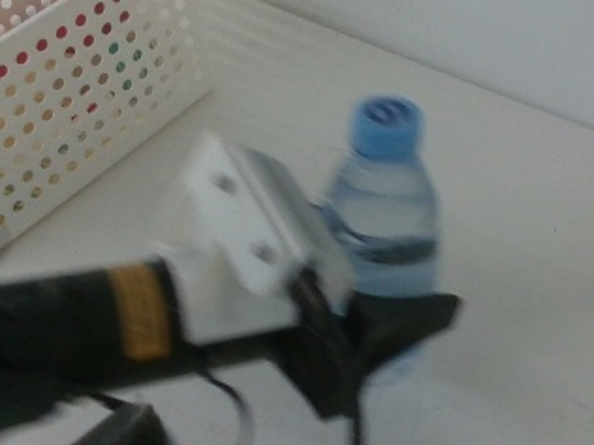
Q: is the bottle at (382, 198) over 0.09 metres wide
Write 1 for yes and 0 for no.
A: 0
